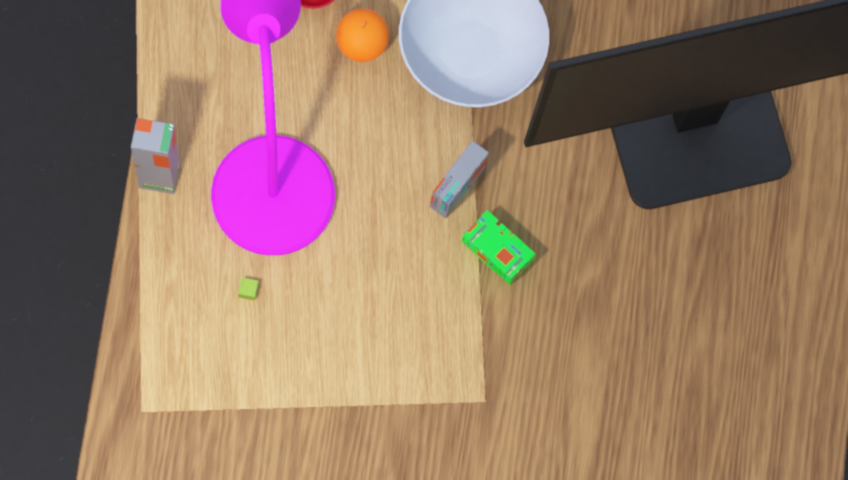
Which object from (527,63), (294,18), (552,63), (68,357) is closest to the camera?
(552,63)

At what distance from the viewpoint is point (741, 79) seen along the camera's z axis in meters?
3.07

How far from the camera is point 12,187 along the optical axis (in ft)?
12.77

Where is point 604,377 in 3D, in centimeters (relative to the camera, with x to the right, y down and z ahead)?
(23.1, 17.6, 320.4)

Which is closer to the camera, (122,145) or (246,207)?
(246,207)

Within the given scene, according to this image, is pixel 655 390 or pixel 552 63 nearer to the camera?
pixel 552 63

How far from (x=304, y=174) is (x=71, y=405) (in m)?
0.78

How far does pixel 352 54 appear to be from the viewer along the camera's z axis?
324.8cm

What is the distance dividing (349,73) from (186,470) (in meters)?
0.56

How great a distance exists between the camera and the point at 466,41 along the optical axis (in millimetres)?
3302

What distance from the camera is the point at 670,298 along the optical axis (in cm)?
323.5

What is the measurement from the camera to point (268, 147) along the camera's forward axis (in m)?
3.06

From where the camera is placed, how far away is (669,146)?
327.6 cm

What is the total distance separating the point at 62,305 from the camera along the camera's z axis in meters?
3.85

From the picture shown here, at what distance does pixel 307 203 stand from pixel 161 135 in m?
0.25

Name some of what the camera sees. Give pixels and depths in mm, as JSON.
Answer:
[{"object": "bowl", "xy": [474, 47], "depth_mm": 3300}, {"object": "monitor", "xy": [695, 100], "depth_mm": 3109}]

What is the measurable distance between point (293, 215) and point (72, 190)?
2.569 ft

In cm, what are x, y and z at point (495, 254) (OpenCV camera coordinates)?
(9.2, 1.9, 320.0)
